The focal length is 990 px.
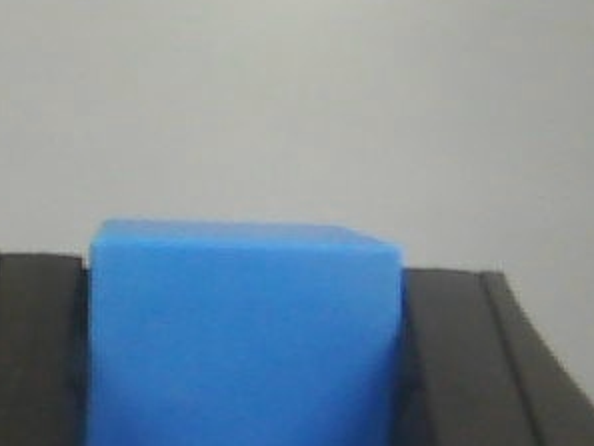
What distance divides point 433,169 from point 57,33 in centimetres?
59.3

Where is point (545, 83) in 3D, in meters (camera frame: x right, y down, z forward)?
(0.397, -0.227, 1.608)

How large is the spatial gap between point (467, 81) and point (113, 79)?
0.562 meters

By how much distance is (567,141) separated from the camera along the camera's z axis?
1534mm

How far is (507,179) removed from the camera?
145.9cm

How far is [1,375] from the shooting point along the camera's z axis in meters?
0.092

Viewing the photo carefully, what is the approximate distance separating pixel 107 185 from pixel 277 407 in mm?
1203

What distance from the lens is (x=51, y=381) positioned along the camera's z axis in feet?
0.306

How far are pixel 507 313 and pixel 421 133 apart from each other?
1.386 meters

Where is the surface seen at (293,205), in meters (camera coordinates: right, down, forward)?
(-0.005, -0.025, 1.342)

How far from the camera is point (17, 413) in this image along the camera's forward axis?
88mm

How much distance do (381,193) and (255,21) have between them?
369 millimetres

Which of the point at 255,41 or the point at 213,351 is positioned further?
the point at 255,41

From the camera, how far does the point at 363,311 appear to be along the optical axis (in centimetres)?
11.1

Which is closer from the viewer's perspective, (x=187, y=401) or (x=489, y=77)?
(x=187, y=401)

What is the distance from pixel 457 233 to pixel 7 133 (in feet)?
2.065

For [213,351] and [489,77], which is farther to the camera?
[489,77]

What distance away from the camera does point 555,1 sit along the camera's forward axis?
1.748 m

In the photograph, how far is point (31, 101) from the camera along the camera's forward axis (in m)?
1.348

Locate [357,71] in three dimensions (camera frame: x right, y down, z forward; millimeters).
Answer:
(94, -237, 1529)

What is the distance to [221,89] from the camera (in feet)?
4.731
